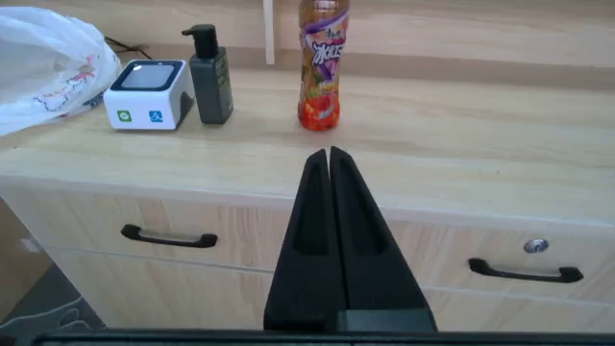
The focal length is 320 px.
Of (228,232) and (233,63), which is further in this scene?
(233,63)

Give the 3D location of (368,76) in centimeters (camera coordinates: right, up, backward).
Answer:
(12.3, 18.8, -61.7)

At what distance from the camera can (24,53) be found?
59.8cm

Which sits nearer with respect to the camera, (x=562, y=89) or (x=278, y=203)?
(x=278, y=203)

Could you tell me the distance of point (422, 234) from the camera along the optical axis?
367 mm

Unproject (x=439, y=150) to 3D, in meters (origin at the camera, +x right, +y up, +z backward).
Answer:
(0.186, 0.031, -0.437)

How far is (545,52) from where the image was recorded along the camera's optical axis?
26.76 inches

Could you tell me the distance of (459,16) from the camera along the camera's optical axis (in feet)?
2.13

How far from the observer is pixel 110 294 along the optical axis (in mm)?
587

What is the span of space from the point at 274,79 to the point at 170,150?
0.855 feet

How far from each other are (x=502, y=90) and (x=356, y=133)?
31.8 cm

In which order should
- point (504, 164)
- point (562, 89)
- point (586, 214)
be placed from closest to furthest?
point (586, 214) → point (504, 164) → point (562, 89)

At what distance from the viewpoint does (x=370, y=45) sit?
709mm

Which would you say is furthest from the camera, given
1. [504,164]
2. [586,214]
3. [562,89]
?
[562,89]

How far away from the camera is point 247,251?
1.390 ft

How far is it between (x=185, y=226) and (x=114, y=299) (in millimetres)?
340

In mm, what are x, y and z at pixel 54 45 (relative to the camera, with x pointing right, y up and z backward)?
(-479, 243, -602)

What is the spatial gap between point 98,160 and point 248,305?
0.32 m

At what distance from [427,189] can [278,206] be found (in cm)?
17.7

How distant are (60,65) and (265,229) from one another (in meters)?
0.58

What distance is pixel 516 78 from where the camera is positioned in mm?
623

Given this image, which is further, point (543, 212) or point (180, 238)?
point (180, 238)

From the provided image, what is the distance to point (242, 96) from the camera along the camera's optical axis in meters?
0.56
